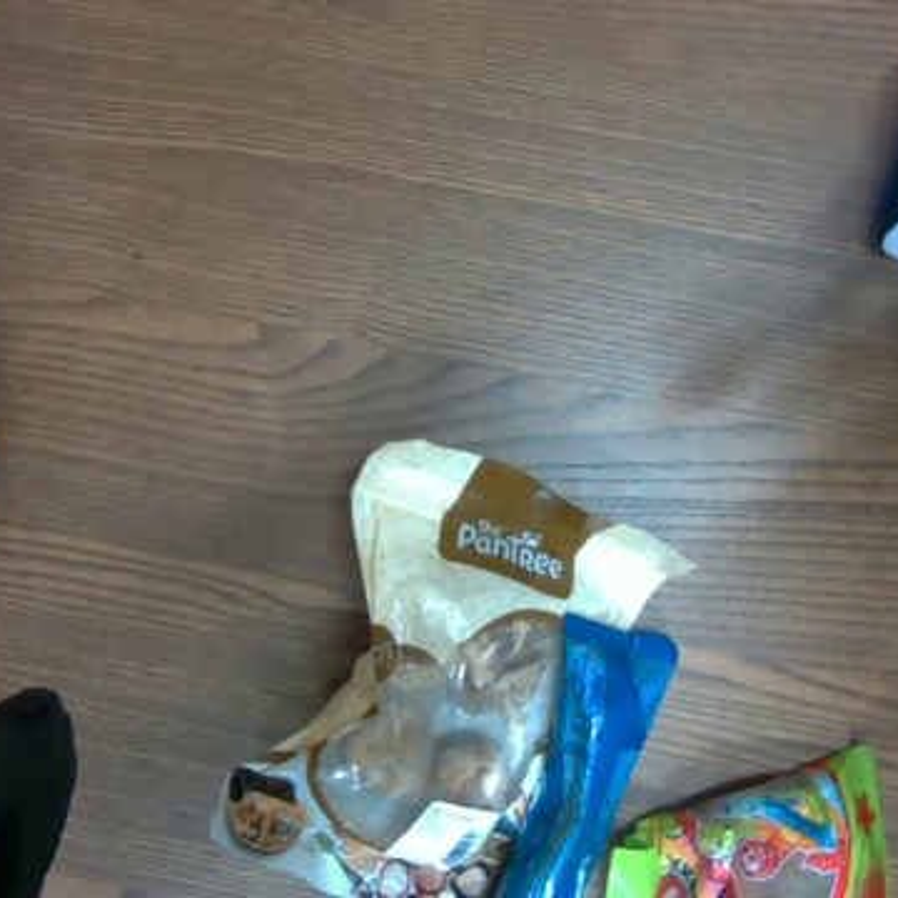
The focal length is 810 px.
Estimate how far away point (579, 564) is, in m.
0.390
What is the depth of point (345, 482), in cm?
41.0
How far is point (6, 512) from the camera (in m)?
0.406
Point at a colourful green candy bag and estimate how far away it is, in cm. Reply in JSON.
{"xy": [782, 839], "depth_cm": 36.8}
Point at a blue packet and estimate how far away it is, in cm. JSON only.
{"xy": [617, 662], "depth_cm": 37.8}
